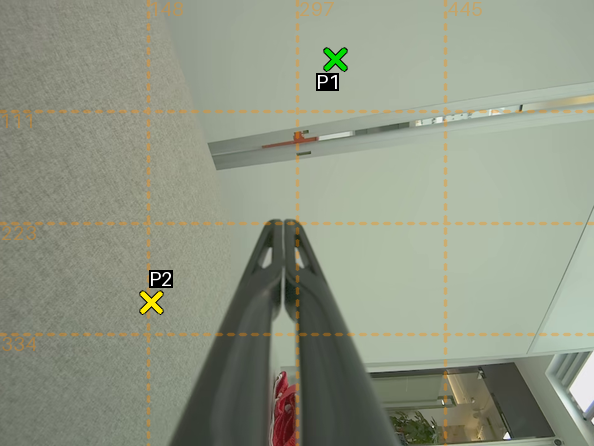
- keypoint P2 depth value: 237mm.
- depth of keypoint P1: 624mm.
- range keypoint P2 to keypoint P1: 595mm.
